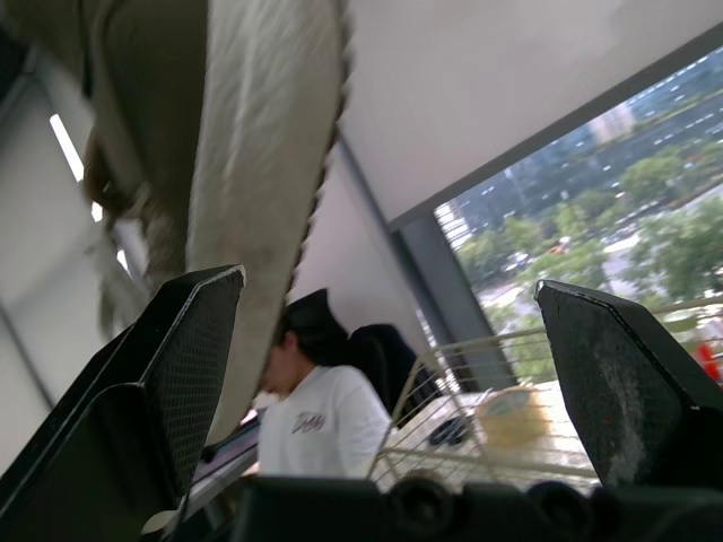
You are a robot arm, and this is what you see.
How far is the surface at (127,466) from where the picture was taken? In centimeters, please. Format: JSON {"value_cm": 6.3}
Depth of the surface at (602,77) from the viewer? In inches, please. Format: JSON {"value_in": 30.0}
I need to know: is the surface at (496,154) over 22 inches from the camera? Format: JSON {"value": true}
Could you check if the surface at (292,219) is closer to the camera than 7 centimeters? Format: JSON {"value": false}
